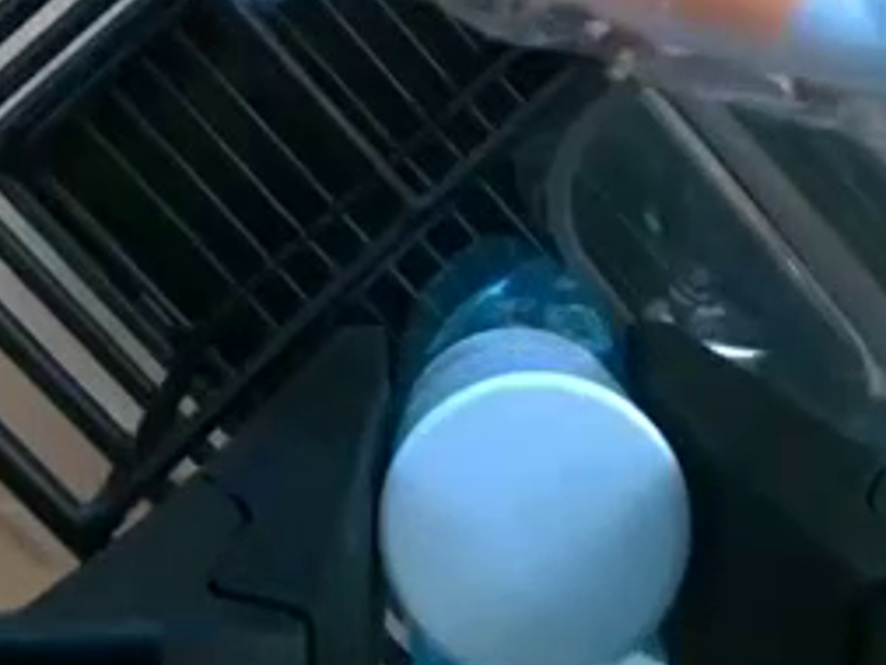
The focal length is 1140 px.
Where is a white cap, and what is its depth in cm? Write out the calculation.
Pixel: (534, 491)
Edges: (393, 583), (676, 470)
Span in the image = √((676 − 393)² + (583 − 470)²) = 305 px
Actual span ≈ 2.2 cm
Depth = focal length × actual span / span in the image = 1140 × 2.2 / 305 = 8.2 cm
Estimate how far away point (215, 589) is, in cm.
6.0
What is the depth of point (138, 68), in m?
0.17
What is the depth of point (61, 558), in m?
0.18
